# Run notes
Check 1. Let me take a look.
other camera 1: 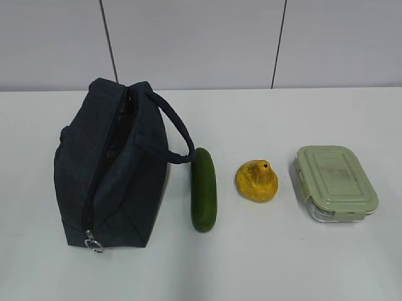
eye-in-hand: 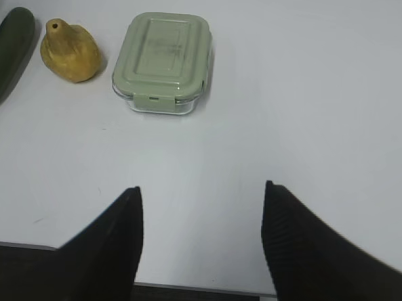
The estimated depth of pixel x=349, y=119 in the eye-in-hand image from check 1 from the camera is 41.2 centimetres.
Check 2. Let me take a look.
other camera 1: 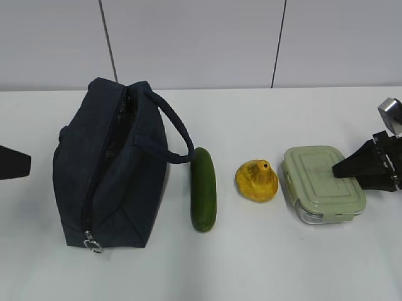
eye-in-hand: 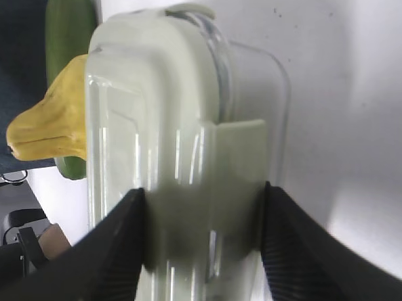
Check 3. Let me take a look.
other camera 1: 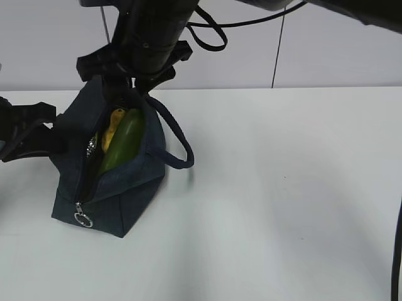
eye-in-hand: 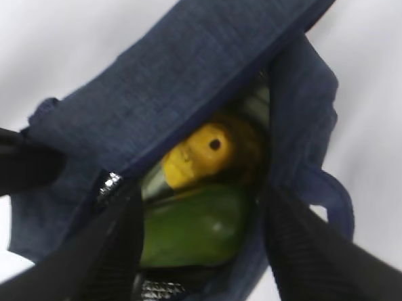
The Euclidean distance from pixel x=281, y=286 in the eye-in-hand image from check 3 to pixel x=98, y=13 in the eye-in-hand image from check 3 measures 36.3 centimetres.
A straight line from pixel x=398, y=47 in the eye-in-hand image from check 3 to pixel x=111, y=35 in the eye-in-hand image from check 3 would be 29.5 centimetres long.
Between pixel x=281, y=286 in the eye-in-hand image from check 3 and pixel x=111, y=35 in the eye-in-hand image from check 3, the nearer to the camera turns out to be pixel x=281, y=286 in the eye-in-hand image from check 3.
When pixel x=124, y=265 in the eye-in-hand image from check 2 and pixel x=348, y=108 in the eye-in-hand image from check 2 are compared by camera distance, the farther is pixel x=348, y=108 in the eye-in-hand image from check 2.
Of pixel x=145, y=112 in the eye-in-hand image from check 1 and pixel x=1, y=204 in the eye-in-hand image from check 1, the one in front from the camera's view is pixel x=1, y=204 in the eye-in-hand image from check 1.
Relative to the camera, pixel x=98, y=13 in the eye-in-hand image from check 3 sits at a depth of 37.5 centimetres.
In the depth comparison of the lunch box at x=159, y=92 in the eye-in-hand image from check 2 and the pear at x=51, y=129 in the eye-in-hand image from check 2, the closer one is the lunch box.
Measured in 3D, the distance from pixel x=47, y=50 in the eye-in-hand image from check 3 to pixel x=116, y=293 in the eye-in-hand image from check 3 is 35.9 centimetres.
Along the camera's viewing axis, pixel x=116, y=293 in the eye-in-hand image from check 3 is 9.1 centimetres out.
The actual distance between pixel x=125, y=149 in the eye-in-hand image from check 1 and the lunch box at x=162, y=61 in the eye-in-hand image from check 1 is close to 10.9 centimetres.
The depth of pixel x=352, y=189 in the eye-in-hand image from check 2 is 12.0 centimetres.
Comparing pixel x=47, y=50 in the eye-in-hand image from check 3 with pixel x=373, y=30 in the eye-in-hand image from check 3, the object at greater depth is pixel x=47, y=50 in the eye-in-hand image from check 3.
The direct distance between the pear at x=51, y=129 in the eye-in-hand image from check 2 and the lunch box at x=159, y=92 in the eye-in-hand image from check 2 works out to 12.8 centimetres.
